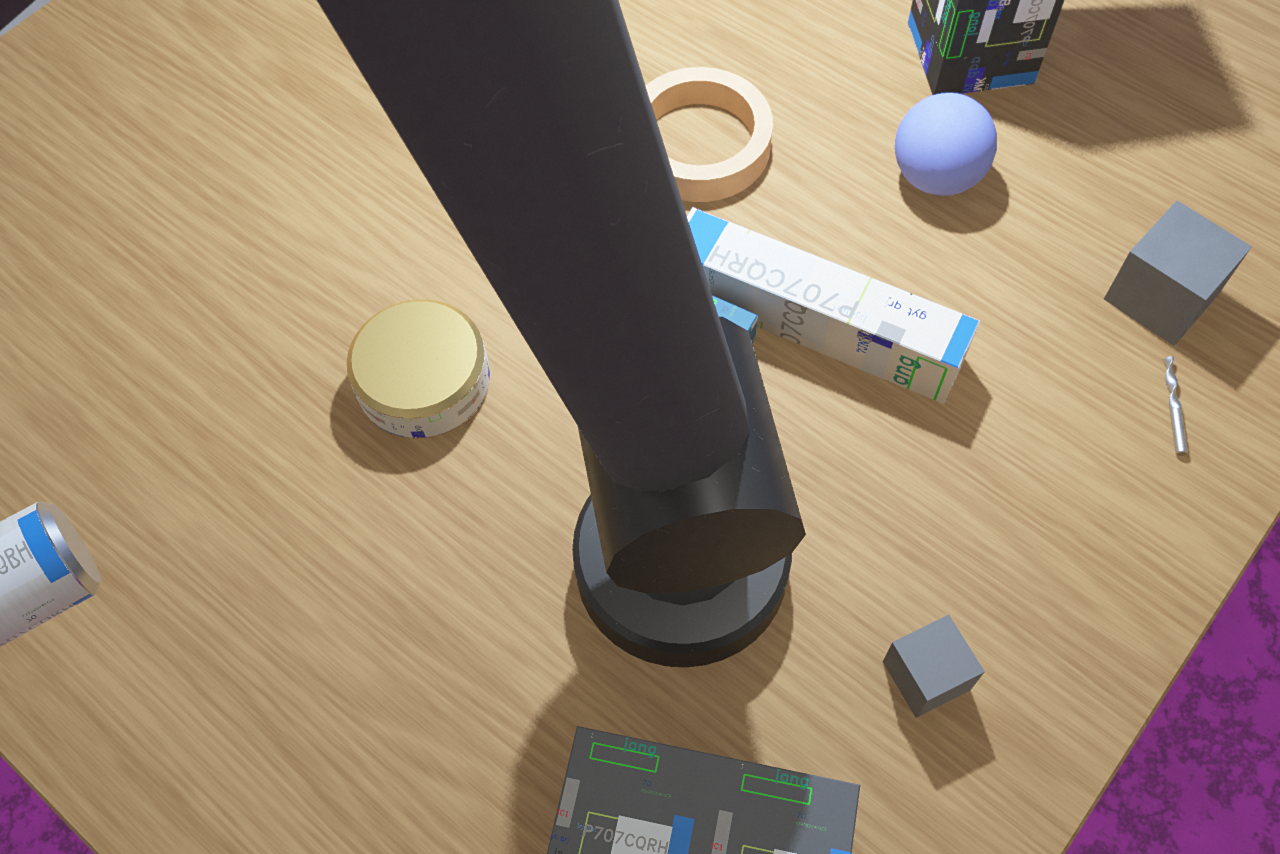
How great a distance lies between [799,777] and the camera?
0.591m

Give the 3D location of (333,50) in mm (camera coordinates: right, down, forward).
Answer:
(-229, -281, 928)

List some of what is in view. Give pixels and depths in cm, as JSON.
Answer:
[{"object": "box", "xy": [834, 308], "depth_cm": 75.8}, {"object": "cube", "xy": [932, 665], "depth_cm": 66.4}]

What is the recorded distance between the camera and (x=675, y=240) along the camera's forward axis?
1.361 feet

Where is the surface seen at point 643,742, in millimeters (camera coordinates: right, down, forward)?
(2, 152, 600)

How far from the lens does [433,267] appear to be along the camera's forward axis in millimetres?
835

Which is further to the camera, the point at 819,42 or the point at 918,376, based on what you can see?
the point at 819,42

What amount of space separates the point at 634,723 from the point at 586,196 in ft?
1.324

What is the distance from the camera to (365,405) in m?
0.756

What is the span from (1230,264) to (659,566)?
42.5 centimetres

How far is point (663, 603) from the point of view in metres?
0.684

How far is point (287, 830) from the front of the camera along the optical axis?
2.188ft

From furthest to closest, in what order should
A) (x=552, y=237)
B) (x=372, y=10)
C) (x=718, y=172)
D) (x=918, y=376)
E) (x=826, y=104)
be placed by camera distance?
1. (x=826, y=104)
2. (x=718, y=172)
3. (x=918, y=376)
4. (x=552, y=237)
5. (x=372, y=10)

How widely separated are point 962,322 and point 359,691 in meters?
0.415

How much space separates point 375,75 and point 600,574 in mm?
416

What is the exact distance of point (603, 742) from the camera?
601mm

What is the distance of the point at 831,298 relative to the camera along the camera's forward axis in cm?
76.2

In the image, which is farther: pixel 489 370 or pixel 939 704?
pixel 489 370
